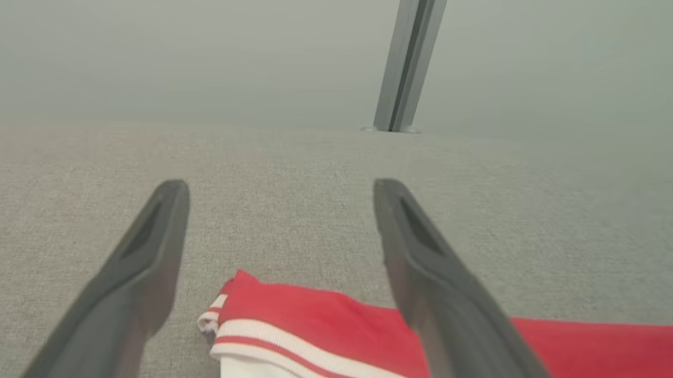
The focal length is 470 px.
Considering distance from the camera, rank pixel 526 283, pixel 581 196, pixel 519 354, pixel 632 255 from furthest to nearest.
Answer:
pixel 581 196 → pixel 632 255 → pixel 526 283 → pixel 519 354

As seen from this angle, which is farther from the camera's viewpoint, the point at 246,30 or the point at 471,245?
the point at 246,30

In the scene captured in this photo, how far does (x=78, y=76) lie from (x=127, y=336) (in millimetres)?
685

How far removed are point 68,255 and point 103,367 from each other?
22.0 cm

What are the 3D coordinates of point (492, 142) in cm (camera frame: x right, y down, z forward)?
(15.1, -4.6, 46.9)

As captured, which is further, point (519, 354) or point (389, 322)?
point (389, 322)

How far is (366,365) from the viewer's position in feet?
0.67

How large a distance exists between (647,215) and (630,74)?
0.53m

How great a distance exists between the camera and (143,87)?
2.176 ft

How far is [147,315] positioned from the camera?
79 mm

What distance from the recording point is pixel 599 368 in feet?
0.78

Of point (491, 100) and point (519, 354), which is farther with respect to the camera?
point (491, 100)

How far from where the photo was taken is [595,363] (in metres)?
0.24

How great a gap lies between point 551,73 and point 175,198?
804 mm

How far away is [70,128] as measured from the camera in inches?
15.10

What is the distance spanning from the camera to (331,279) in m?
0.27

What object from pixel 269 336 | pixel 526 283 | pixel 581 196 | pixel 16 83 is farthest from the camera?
pixel 16 83

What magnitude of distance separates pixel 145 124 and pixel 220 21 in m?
0.29

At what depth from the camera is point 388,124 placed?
0.78 m

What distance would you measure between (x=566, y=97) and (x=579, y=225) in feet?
1.74

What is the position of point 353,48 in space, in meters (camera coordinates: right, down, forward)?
(0.026, -0.211, 0.693)

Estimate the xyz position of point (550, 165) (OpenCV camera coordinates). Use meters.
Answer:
(0.190, -0.022, 0.438)

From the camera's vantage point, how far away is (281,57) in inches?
26.69
